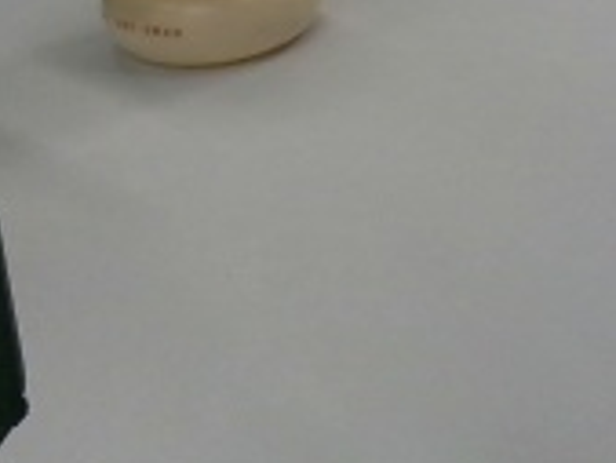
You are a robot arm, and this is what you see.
what depth is the surface at (122,359) at
Give it in meters. Roughly is fine. Leave out the unit.
Answer: 0.21
how far away is the surface at (253,355) from the camera in this shot
Give it in meters. Roughly is fine. Leave out the unit.
Answer: 0.20
Which is nearer to us in this shot, the surface at (424,373) or the surface at (129,67)?
Answer: surface at (424,373)
Distance of the surface at (133,169) from camera < 0.71 meters? Reply YES or NO.
Answer: YES
Please report the distance between the lens and the surface at (45,107). Give it in meters. Roughly is fine. Leave out the unit.
Answer: 0.34
Checking: how far is the surface at (384,184) from my camera right now in meters? Roughly is fine. Leave out the unit.
Answer: 0.27
What's the spatial distance between the surface at (133,169) and the surface at (384,184) in meters? Roughly is fine. Leave out the unit.
Answer: 0.09
